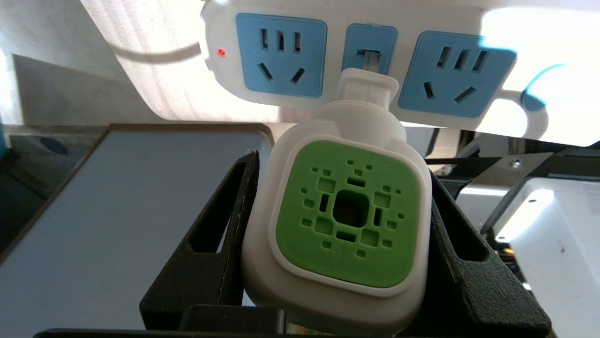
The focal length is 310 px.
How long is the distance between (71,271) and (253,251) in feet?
4.187

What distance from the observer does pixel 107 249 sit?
1071mm

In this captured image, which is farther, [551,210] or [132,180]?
[132,180]

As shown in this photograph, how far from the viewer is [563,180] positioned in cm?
32.8

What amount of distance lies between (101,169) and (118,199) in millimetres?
232

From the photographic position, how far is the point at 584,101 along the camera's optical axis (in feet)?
0.454

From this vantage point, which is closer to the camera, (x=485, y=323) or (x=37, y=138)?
(x=485, y=323)

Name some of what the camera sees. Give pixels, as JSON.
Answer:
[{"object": "power strip", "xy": [281, 61]}]

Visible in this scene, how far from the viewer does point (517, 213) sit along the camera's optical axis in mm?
368

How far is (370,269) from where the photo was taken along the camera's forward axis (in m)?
0.070

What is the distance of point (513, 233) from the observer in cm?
38.7

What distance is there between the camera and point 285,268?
69mm

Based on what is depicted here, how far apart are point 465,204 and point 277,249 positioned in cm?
36.9

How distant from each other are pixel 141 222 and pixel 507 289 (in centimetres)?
127.0

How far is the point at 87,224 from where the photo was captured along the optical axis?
3.771ft

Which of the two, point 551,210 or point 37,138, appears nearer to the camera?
point 551,210

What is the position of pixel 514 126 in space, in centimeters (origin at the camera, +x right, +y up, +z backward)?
(10.6, 2.4, -15.4)

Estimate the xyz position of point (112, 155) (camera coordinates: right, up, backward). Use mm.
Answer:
(-886, 86, -1399)
